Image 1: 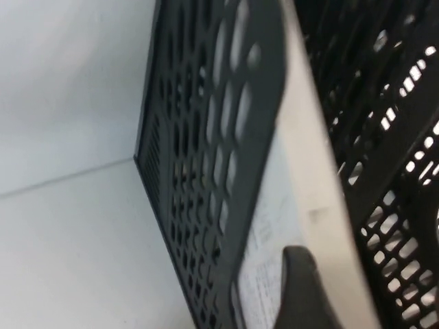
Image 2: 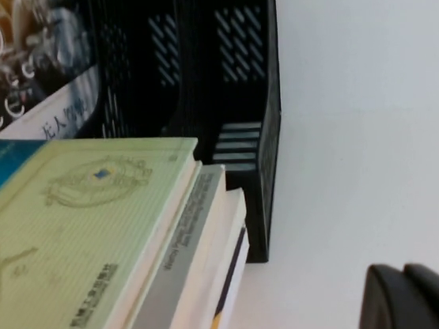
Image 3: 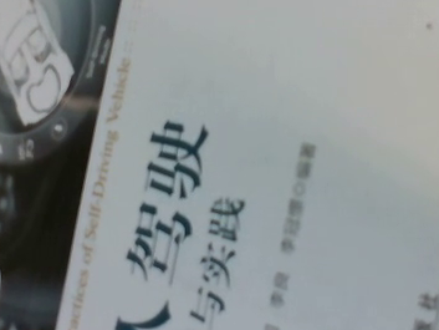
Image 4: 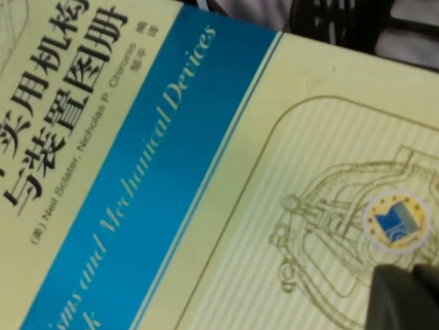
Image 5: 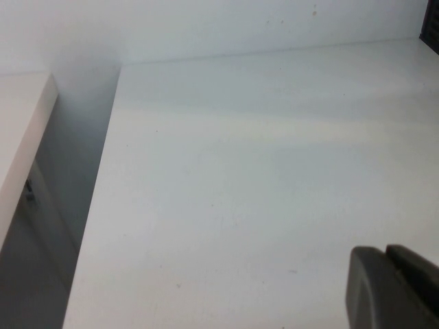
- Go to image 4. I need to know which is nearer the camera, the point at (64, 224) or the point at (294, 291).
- The point at (294, 291) is nearer.
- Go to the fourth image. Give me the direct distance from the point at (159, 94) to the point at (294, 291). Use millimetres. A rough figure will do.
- About 87 mm, straight-line.
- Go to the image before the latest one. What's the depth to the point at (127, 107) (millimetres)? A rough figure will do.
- Maybe 199 mm.
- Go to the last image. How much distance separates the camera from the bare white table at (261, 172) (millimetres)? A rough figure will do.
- Maybe 388 mm.
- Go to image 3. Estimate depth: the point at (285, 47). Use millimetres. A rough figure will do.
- Its depth is about 135 mm.
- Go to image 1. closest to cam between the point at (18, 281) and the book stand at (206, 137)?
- It looks like the book stand at (206, 137) is nearer.
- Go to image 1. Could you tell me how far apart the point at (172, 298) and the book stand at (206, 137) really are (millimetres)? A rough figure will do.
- It's about 219 mm.
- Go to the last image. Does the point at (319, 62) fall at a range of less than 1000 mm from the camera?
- Yes.
